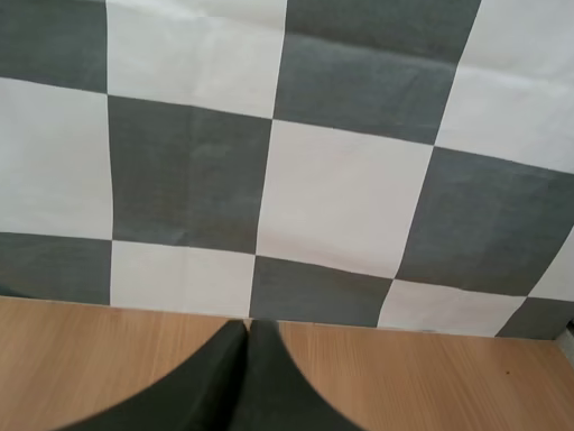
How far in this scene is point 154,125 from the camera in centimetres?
42.3

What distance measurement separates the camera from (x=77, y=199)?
17.90 inches

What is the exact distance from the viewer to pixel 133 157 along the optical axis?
1.437 ft

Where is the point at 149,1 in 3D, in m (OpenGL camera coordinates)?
(-0.118, 0.185, -0.377)

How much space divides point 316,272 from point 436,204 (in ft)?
0.49

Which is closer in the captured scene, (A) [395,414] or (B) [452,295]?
(A) [395,414]

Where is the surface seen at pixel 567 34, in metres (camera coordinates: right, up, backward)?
(0.235, 0.152, -0.354)

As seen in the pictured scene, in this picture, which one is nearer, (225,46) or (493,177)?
(225,46)

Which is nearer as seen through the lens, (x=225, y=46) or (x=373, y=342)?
(x=225, y=46)

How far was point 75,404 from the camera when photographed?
0.39 meters

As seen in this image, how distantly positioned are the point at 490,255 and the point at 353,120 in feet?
0.70

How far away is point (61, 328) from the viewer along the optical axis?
46.0 centimetres

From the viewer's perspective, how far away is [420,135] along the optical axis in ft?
1.34

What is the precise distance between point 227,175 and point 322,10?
17.9cm

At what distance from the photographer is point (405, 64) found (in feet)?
1.25

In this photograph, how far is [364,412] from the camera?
43.2 centimetres

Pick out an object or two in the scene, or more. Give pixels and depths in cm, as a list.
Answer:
- wooden table [443, 395]: 46.1 cm

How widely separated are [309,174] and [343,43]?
127 millimetres
